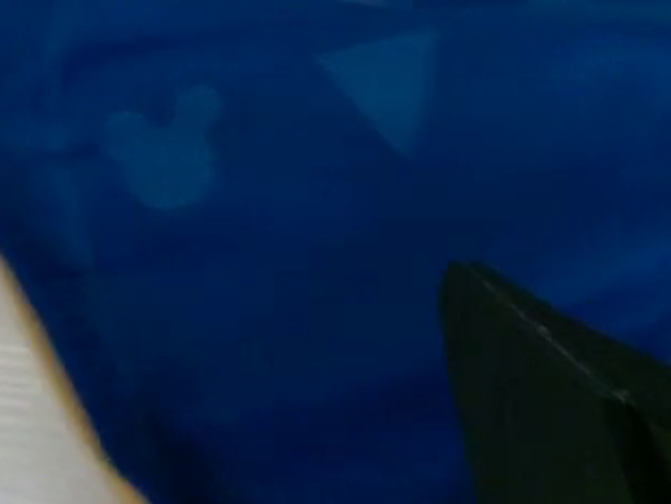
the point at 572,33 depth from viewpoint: 25.3 centimetres
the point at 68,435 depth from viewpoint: 25.6 centimetres
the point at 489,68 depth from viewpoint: 24.9 centimetres
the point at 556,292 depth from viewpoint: 25.3 centimetres
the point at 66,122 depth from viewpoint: 22.9 centimetres
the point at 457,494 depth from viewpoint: 24.2 centimetres
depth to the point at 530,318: 11.4 centimetres
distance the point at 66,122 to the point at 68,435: 9.5 centimetres
